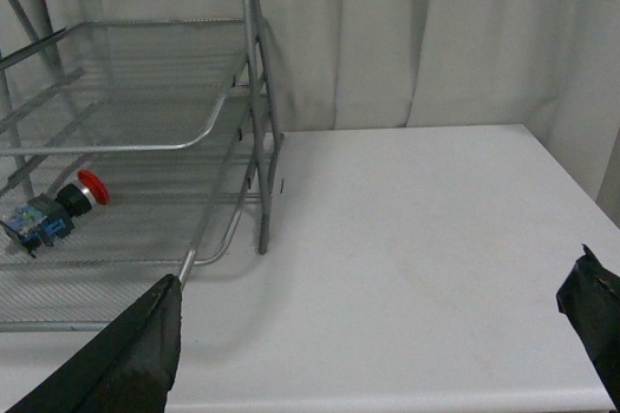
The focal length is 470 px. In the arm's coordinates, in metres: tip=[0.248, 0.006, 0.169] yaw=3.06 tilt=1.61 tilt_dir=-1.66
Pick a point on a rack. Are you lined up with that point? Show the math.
Rack: pixel (258, 118)
Where the gripper would land, going straight down: below the picture
Gap right in the picture ≈ -0.075 m
Gap up in the picture ≈ 0.388 m
Picture right, in the arm's axes = (cos(yaw), sin(yaw)) = (cos(3.06), sin(3.06)) = (-0.997, 0.082)
Picture up, in the arm's axes = (-sin(yaw), cos(yaw)) = (-0.082, -0.997)
Move = gap right * picture right + gap up * picture up = -0.075 * (-0.997, 0.082) + 0.388 * (-0.082, -0.997) = (0.043, -0.393) m
Goal = tip + move = (0.248, 0.006) + (0.043, -0.393) = (0.291, -0.387) m
Length of the move = sqrt(0.043^2 + (-0.393)^2) = 0.395 m
Lined up (within 0.02 m)? 0.395 >= 0.02, so no
